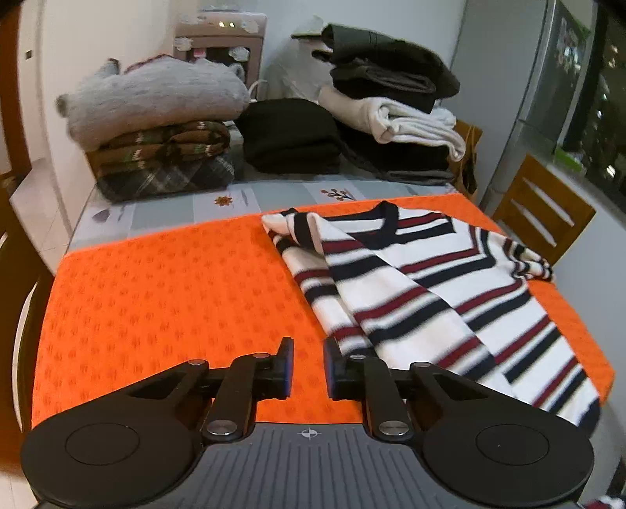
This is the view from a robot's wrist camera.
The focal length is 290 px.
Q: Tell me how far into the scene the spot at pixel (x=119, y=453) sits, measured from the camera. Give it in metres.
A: Its depth is about 0.045 m.
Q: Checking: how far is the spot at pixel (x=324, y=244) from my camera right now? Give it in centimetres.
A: Maybe 30.8 cm.
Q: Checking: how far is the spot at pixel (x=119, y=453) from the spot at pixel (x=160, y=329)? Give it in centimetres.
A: Roughly 23.6 cm.
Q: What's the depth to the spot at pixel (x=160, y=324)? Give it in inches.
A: About 10.3 in from the camera.
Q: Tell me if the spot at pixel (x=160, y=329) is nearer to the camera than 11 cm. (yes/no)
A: no
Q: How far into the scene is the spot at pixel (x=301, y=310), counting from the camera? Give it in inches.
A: 12.0 in.
